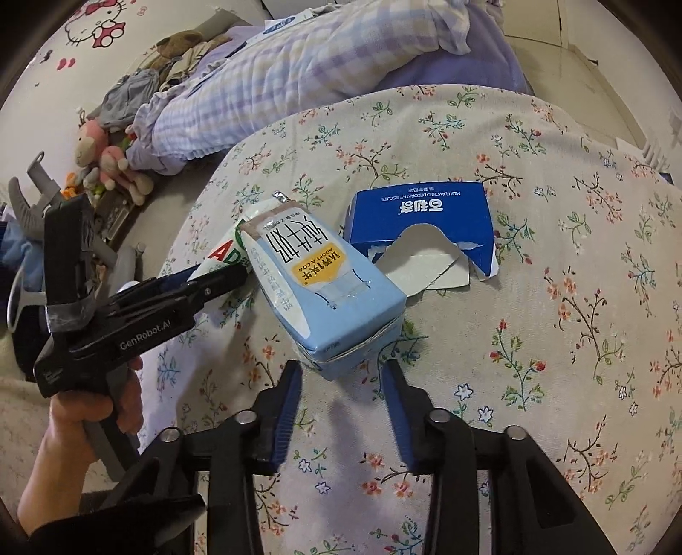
The image puts the spot at pixel (447, 280) at a depth of 15.0 cm.
Between the spot at pixel (144, 343) and the spot at pixel (477, 121), the one that comes first in depth is the spot at pixel (144, 343).
From the lens, the spot at pixel (189, 109) is about 47.2 cm away.
